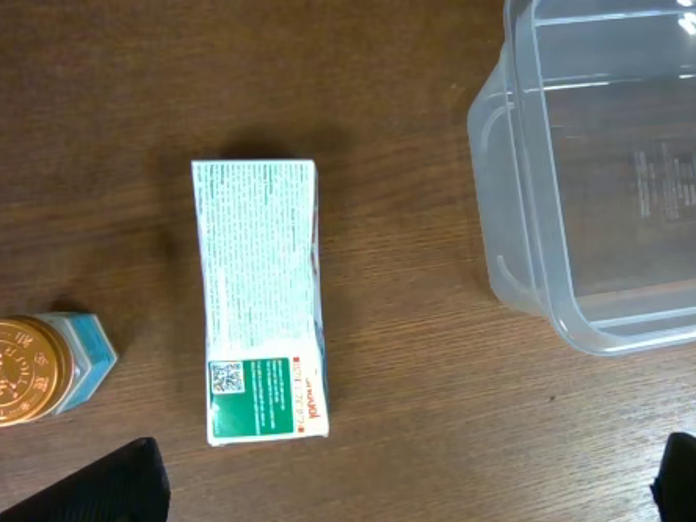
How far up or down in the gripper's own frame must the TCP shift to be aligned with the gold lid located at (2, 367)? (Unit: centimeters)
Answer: Down: 3.3 cm.
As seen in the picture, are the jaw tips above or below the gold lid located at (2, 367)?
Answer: Below.
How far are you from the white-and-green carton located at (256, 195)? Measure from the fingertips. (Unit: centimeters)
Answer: 15.3 cm.
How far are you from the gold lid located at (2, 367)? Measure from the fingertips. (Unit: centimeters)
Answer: 16.8 cm.
